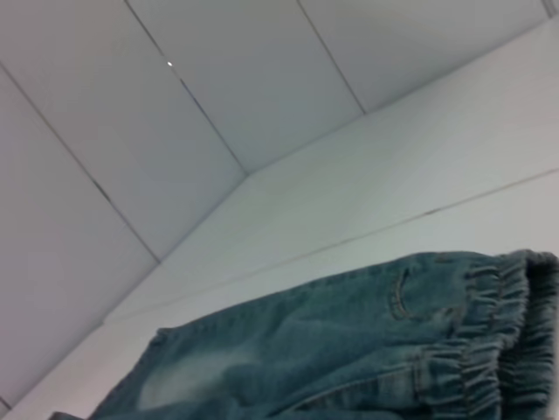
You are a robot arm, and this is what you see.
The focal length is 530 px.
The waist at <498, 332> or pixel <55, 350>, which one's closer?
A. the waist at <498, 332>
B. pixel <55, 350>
A

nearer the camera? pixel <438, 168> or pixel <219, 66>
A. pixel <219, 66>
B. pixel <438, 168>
B

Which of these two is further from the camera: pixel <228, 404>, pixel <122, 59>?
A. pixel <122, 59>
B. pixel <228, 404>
A

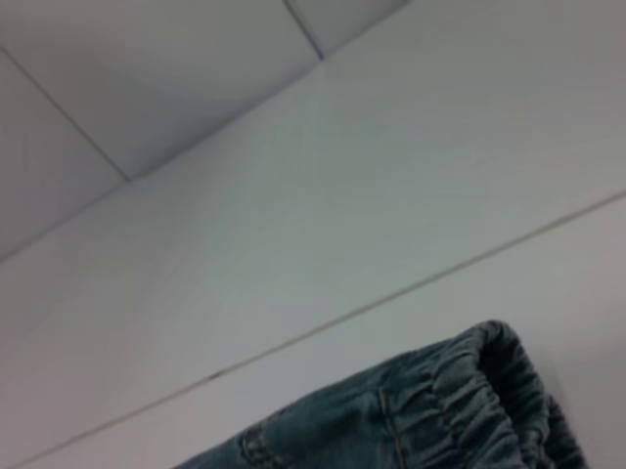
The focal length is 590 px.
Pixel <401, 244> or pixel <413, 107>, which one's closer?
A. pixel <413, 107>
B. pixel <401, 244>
B

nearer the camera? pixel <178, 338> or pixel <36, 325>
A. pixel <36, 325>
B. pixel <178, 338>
B

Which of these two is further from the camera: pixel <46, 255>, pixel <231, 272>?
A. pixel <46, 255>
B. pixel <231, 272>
A

